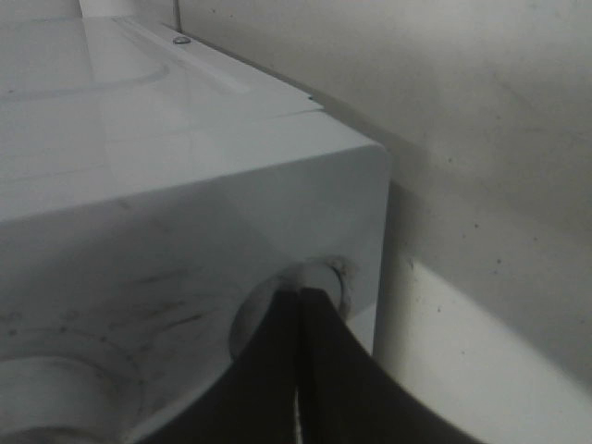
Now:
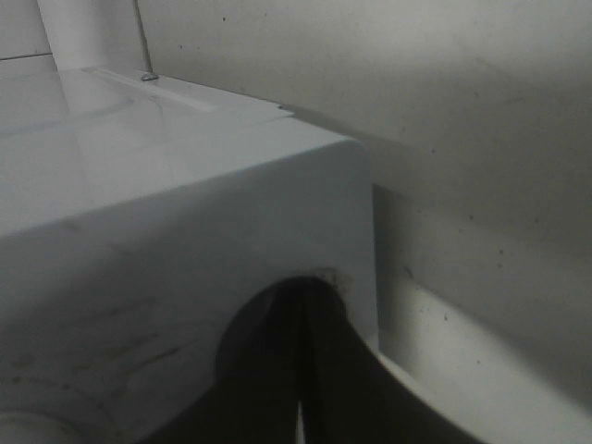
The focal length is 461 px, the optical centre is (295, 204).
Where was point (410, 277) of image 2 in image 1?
[410, 269]
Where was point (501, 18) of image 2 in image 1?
[532, 51]
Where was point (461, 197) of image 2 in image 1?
[469, 207]
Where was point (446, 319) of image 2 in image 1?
[439, 312]
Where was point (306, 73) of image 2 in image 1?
[338, 62]
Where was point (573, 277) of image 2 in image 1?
[560, 296]
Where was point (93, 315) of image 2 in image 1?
[132, 281]
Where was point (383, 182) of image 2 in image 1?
[398, 179]
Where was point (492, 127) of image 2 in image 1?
[508, 149]
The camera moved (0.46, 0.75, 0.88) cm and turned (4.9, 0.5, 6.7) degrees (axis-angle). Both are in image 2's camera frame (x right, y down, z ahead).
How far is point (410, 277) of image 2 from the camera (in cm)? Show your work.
Same point in image 1: (410, 269)
Lens distortion: small
With the camera's turn undone = (410, 269) rotated by (-4.9, -0.5, -6.7) degrees = (417, 296)
Shift in y = 296 - 277 = 19 px
Pixels from centre = 296 - 204 = 92 px
Depth = (focal length * move down - pixels from centre * move ahead) / shift = (461 * 0.75 - 92 * 0.88) / 19 = (345.75 - 80.96) / 19 = 264.79 / 19 = 13.9 cm
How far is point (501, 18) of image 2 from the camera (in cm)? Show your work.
Same point in image 1: (532, 51)
Lens distortion: small
With the camera's turn undone = (532, 51) rotated by (-4.9, -0.5, -6.7) degrees = (504, 69)
Shift in y = 69 - 18 = 51 px
Pixels from centre = 69 - 204 = -135 px
Depth = (focal length * move down - pixels from centre * move ahead) / shift = (461 * 0.75 - (-135) * 0.88) / 51 = (345.75 - (-118.8)) / 51 = 464.55 / 51 = 9.1 cm
